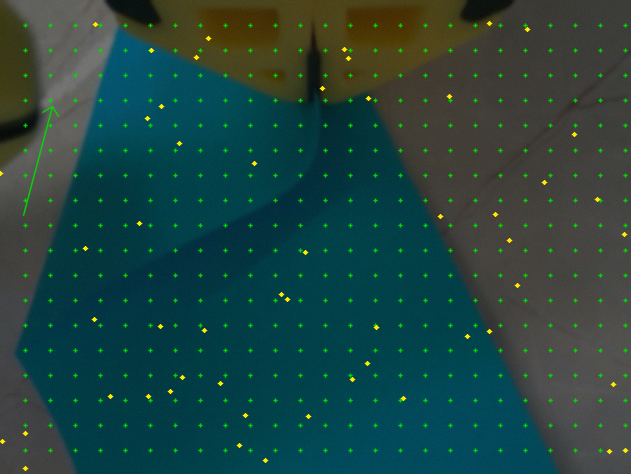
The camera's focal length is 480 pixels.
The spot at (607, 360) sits 7.4 centimetres from the camera.
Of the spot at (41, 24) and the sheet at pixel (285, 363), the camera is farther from the spot at (41, 24).
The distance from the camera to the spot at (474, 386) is 7.9 centimetres.
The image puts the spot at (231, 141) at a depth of 9.8 centimetres.
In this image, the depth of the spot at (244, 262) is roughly 9.5 centimetres.
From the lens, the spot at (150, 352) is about 10.1 centimetres away.
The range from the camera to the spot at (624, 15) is 7.9 centimetres.
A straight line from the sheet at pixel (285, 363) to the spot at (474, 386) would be 3.4 centimetres long.
